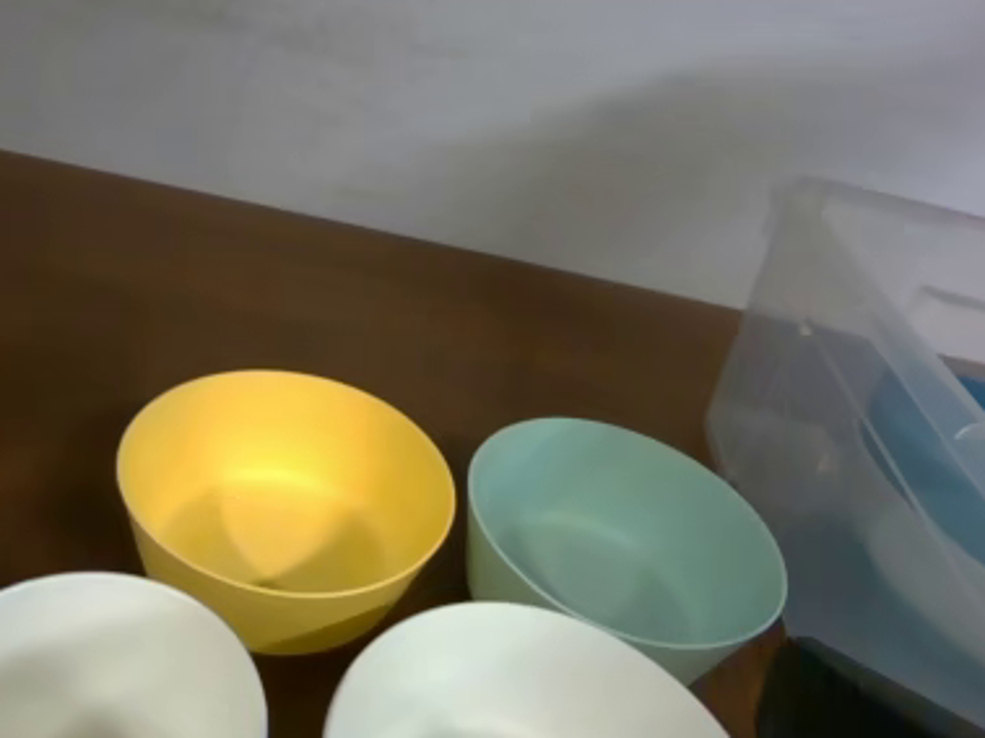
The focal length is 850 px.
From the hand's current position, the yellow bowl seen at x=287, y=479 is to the left.
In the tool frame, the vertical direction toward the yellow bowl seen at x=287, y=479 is down.
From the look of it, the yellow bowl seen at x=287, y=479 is 36 cm from the camera.
